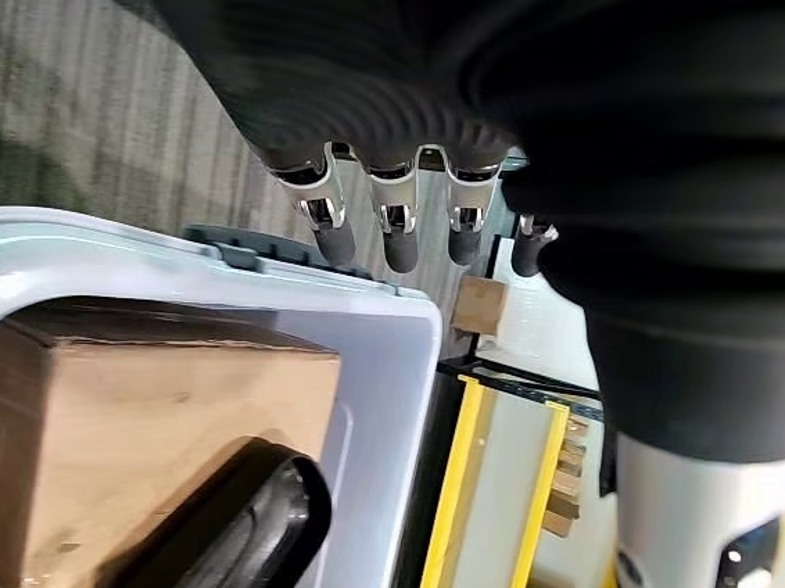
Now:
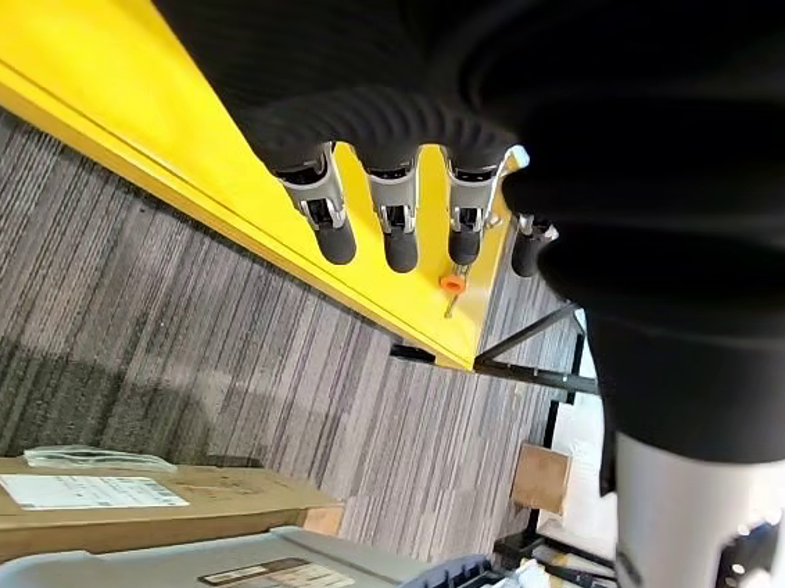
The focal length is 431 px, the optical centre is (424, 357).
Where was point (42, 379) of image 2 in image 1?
out of view
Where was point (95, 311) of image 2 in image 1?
out of view
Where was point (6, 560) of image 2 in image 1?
out of view
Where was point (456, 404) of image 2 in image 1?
hidden
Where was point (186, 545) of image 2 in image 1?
hidden
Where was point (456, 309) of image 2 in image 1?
hidden
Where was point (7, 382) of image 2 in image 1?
out of view
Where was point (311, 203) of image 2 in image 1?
on the gripper
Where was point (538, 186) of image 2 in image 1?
on the gripper
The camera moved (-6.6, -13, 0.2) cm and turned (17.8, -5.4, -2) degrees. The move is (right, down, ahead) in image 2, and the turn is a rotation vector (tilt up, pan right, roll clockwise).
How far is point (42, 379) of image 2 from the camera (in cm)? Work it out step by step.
Match in image 1: out of view, so can't triangulate
Depth ~ 45.6 cm
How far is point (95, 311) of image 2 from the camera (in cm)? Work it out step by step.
Match in image 1: out of view, so can't triangulate
Depth ~ 48.9 cm
